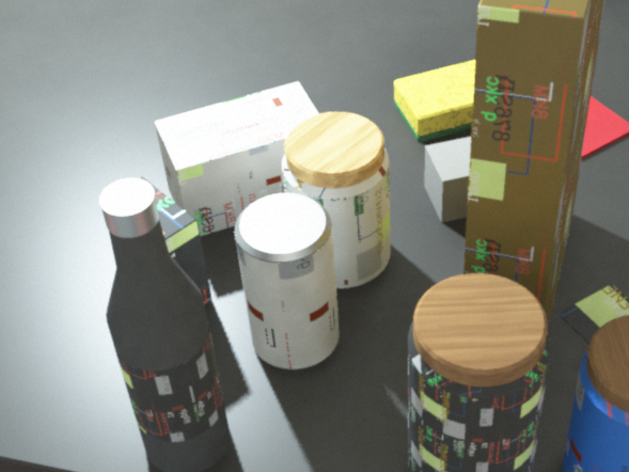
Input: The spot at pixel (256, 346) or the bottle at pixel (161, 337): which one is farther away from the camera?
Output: the spot at pixel (256, 346)
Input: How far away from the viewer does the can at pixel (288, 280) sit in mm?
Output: 726 mm
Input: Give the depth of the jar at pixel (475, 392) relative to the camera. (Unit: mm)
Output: 610 mm
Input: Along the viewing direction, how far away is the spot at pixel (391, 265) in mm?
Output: 868 mm
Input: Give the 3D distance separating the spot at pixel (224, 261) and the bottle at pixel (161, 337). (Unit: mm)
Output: 245 mm
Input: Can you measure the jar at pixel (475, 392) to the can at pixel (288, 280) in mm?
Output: 169 mm
